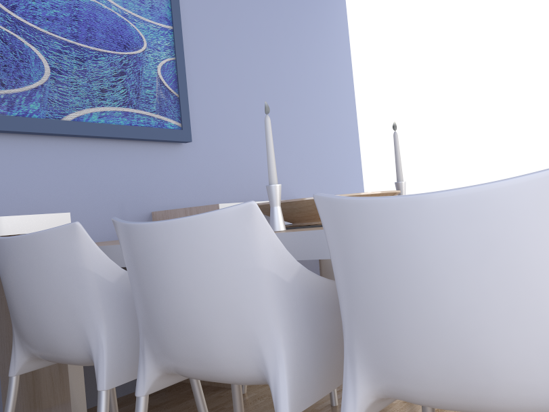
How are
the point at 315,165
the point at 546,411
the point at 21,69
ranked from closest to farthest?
the point at 546,411 → the point at 21,69 → the point at 315,165

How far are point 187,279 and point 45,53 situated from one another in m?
1.74

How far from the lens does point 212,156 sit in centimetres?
341

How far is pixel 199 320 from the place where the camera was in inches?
48.8

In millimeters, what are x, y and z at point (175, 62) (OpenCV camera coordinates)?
(-516, -752, 3147)

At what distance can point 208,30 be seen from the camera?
3.47m

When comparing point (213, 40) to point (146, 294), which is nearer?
point (146, 294)

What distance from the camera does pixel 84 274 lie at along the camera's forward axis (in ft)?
5.02

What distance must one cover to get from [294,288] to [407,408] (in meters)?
1.25

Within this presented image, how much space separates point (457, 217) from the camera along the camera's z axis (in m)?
0.86

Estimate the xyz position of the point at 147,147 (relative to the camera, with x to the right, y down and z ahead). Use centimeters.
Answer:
(-64, -29, 304)

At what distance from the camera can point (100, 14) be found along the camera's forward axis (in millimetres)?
2795

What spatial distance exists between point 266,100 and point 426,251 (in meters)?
3.05

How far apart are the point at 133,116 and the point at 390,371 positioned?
2.19 meters

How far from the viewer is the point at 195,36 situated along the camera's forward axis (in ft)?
11.1

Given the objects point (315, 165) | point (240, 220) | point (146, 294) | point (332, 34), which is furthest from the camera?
point (332, 34)

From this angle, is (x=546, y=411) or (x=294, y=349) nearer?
(x=546, y=411)

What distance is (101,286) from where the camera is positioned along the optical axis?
5.08 feet

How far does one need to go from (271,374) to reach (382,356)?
0.89 ft

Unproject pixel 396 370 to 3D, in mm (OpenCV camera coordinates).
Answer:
(204, 274, 1001)

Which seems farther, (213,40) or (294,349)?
(213,40)

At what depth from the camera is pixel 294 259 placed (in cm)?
124

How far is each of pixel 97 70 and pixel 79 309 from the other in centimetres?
153
